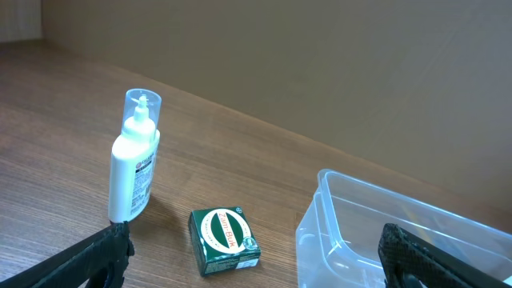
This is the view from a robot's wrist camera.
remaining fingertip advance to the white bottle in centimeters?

13.5

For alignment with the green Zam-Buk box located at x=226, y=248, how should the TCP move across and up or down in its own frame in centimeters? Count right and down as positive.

-2.9, +13.5

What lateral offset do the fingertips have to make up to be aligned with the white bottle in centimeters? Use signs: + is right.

-10.6

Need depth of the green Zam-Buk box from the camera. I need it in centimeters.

25.9

